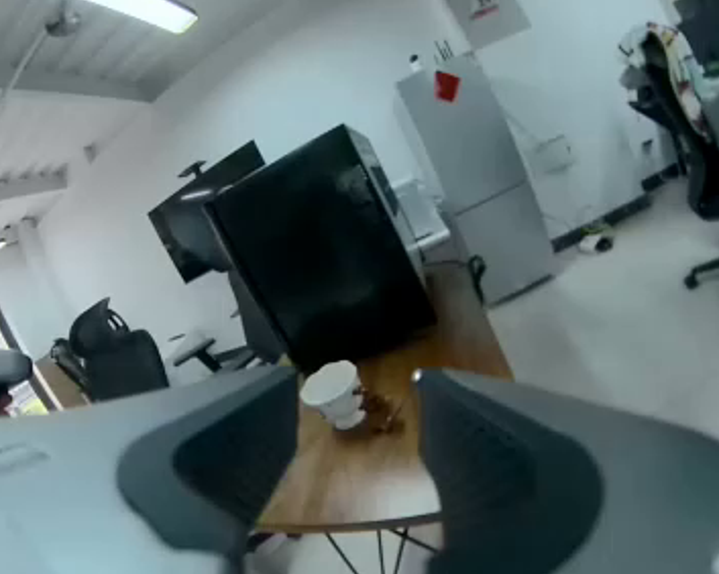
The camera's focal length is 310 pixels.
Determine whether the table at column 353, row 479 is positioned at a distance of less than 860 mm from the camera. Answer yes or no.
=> yes
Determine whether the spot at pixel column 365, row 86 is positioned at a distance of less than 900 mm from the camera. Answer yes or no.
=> no
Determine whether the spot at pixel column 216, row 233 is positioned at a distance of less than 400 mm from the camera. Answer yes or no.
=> no
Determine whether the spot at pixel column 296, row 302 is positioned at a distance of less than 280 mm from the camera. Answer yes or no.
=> no
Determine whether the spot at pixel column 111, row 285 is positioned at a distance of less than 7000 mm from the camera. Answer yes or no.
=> yes
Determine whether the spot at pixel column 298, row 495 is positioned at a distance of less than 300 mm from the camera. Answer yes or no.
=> no
